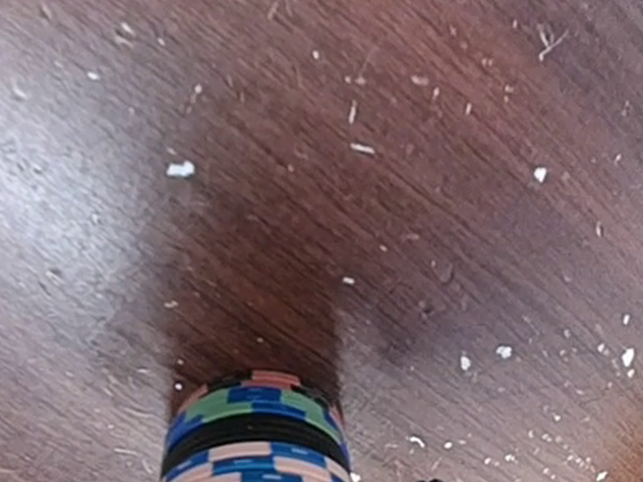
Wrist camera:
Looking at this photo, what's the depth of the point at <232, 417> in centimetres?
9.8 cm

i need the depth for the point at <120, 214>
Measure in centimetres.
10.1 cm

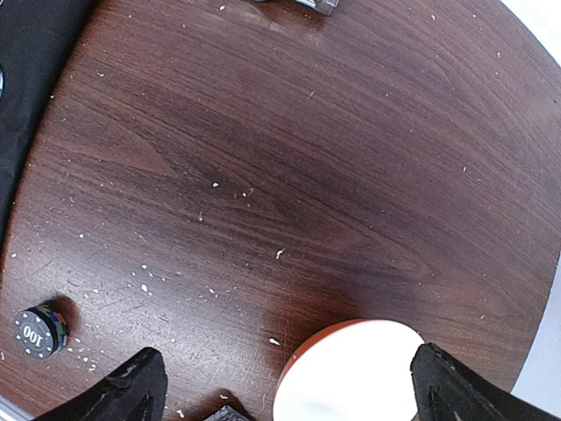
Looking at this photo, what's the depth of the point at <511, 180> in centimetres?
27.0 cm

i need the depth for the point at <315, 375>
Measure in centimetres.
16.0 cm

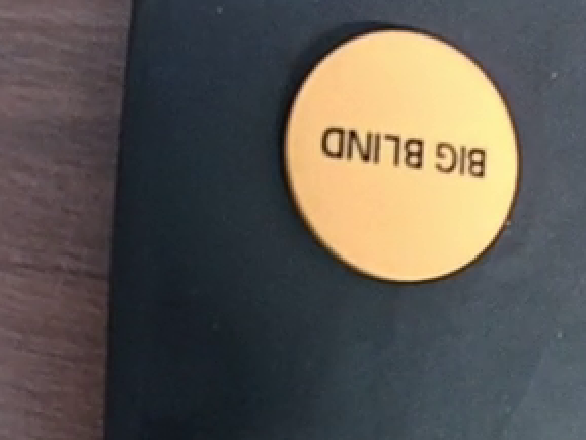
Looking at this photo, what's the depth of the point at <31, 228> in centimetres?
12.7 cm

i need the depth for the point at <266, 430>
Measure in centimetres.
12.7 cm

